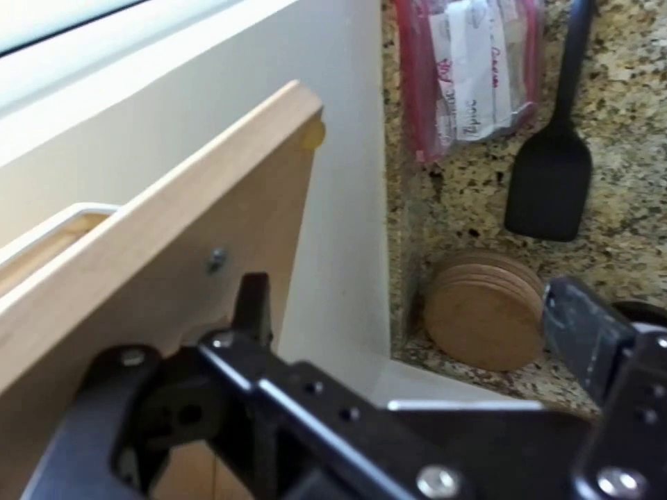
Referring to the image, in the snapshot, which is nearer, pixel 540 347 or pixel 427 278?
pixel 540 347

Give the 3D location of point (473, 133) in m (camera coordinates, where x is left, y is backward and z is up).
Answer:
(-0.168, -0.621, 0.140)

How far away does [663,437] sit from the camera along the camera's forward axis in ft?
0.267

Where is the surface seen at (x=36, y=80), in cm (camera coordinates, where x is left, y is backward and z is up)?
(16.6, -28.0, 9.5)

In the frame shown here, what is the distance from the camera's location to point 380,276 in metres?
0.759

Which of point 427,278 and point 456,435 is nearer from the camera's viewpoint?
point 456,435

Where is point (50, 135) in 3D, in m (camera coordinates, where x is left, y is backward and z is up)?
(0.135, -0.239, 0.055)

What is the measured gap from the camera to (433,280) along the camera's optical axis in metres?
0.825

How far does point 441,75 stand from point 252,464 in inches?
21.86

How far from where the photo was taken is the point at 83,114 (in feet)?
0.836

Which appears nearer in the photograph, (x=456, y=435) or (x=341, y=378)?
(x=456, y=435)

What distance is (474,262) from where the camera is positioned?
787mm

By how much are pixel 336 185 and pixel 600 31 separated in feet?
1.090

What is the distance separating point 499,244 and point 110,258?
745mm

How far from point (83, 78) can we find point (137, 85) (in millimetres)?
35

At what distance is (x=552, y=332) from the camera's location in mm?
160

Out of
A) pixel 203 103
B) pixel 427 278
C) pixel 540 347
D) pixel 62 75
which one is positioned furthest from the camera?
pixel 427 278

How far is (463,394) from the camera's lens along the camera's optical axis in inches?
33.67

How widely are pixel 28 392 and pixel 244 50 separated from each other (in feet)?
1.022

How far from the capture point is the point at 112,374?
0.099 meters

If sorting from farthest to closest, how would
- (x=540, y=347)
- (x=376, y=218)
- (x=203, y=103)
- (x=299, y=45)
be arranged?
(x=540, y=347) > (x=376, y=218) > (x=299, y=45) > (x=203, y=103)

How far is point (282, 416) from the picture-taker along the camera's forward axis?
0.088m

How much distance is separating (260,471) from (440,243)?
2.489 feet
